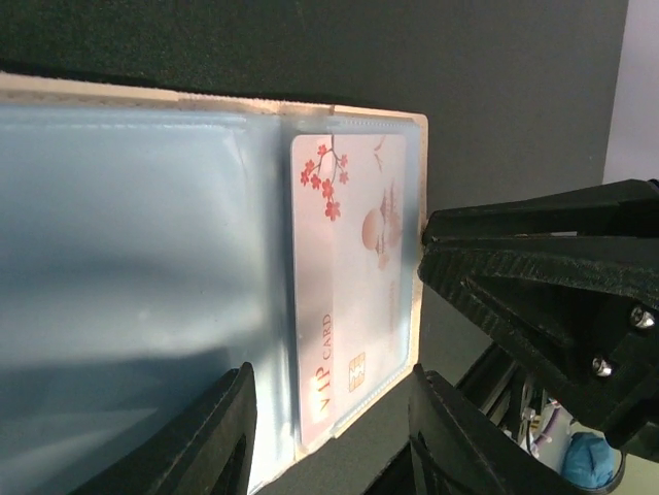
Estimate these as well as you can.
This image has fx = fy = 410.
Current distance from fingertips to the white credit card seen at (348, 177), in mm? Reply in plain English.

From the fingertips, the distance to the white credit card seen at (348, 177) comes to 57mm.

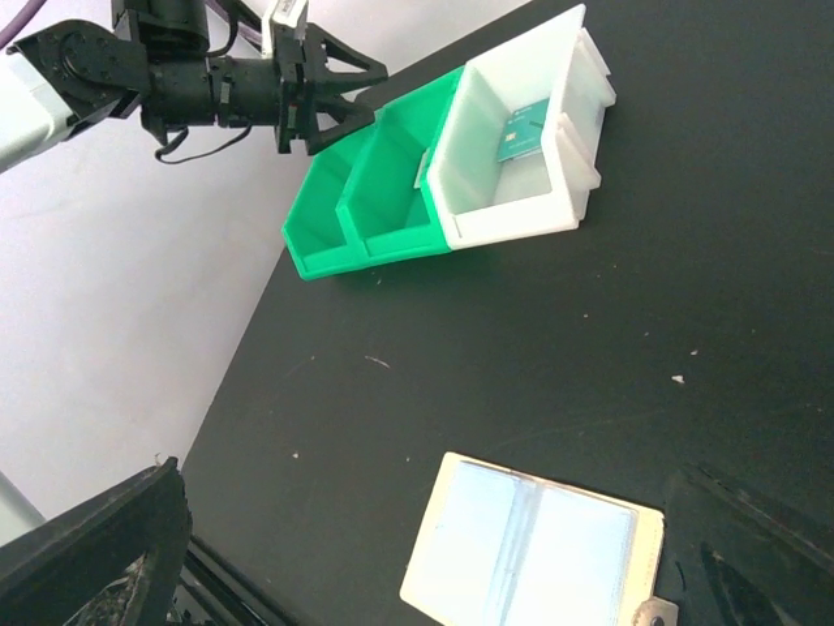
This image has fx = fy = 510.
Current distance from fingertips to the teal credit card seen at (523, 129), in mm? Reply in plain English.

From the fingertips, the distance to the teal credit card seen at (523, 129) comes to 449mm.

